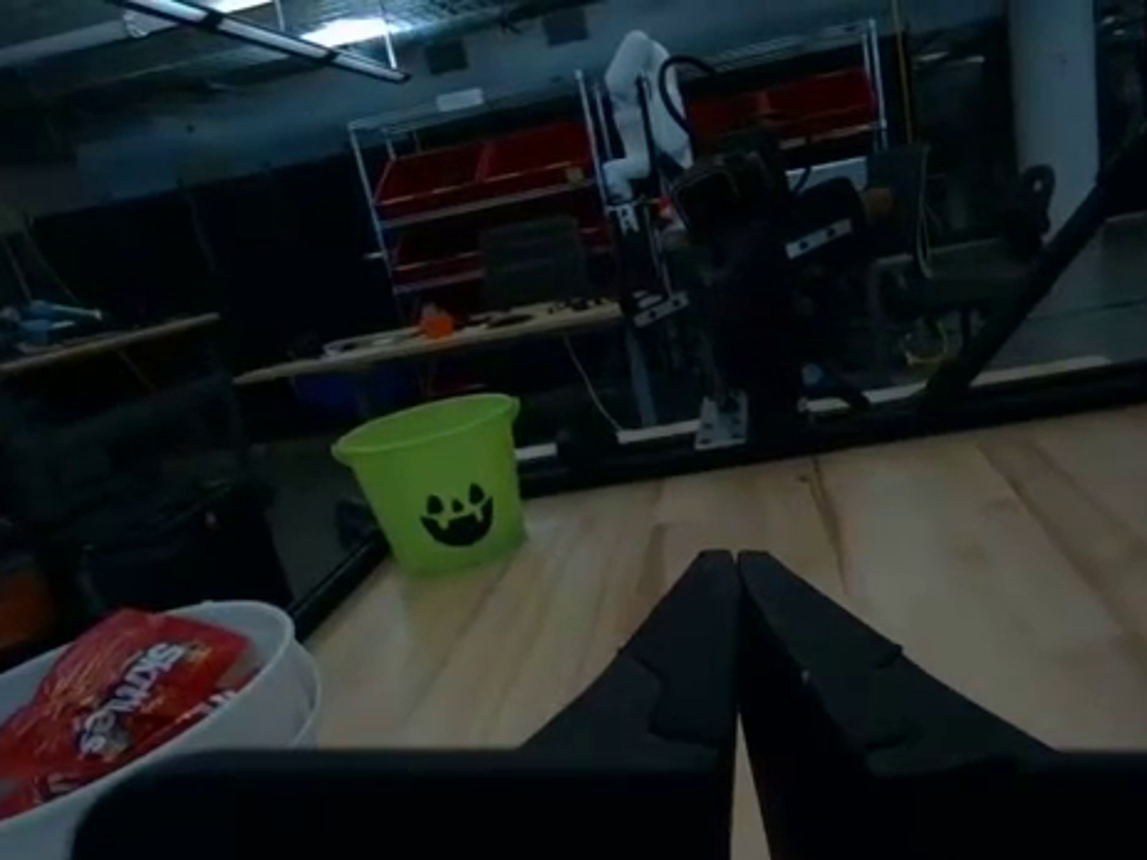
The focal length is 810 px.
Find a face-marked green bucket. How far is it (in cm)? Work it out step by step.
Position in the image: (432, 457)
Edge pixels: (369, 503), (517, 470)
Size in pixels = √((517 − 369)² + (503 − 470)²) = 152 px
Physical size ≈ 12.0 cm
Distance from the camera = focal length × physical size ÷ size in pixels = 810 × 12.0 ÷ 152 = 63.9 cm
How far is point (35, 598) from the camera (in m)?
2.294
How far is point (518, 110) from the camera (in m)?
3.484
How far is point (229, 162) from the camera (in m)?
3.532
